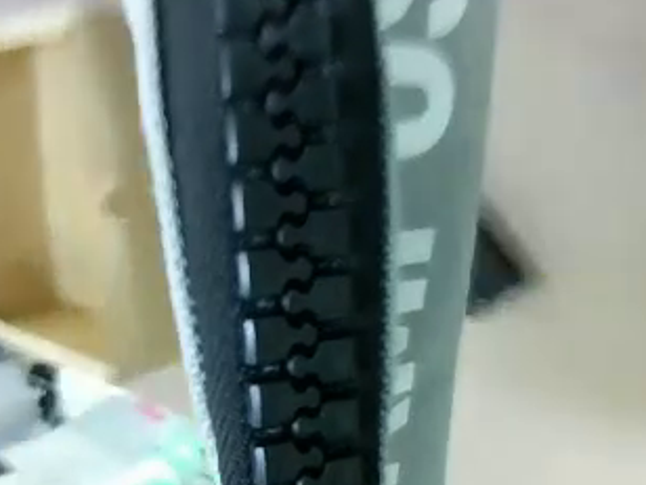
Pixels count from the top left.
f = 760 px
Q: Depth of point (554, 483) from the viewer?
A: Relative to the camera, point (554, 483) sits at a depth of 383 millimeters.
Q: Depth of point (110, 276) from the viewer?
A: Relative to the camera, point (110, 276) sits at a depth of 454 millimeters.
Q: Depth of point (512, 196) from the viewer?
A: Relative to the camera, point (512, 196) sits at a depth of 372 millimeters.
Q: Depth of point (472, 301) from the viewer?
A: Relative to the camera, point (472, 301) sits at a depth of 379 millimeters.
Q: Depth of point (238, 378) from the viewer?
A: Relative to the camera, point (238, 378) sits at a depth of 81 millimeters.
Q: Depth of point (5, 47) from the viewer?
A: Relative to the camera, point (5, 47) sits at a depth of 547 millimeters.
